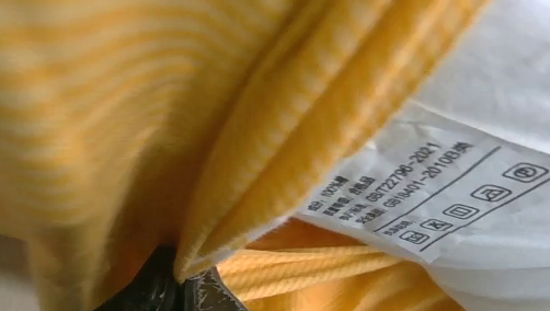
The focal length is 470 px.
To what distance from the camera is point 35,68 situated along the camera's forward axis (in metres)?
0.07

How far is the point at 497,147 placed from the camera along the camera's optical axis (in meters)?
0.11

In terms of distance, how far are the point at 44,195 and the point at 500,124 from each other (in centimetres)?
9.5

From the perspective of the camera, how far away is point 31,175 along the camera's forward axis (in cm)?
8.4

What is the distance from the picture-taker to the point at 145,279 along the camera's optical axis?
104 mm

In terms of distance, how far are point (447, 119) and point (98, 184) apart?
0.246 feet

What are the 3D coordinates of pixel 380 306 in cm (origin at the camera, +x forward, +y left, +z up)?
(19.1, -4.1, -6.0)

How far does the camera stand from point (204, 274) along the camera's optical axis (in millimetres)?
111

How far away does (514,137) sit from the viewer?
0.351 feet

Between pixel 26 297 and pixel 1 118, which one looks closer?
pixel 1 118

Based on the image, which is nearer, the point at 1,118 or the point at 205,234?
the point at 1,118

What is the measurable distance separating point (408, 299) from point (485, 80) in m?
0.12

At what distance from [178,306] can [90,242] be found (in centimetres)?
2.6

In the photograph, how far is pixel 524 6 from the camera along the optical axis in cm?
9.2

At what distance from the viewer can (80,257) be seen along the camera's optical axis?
0.10 metres

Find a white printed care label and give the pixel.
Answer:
(438, 194)

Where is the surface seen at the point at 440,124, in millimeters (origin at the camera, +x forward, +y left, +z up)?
(106, -35, 6)
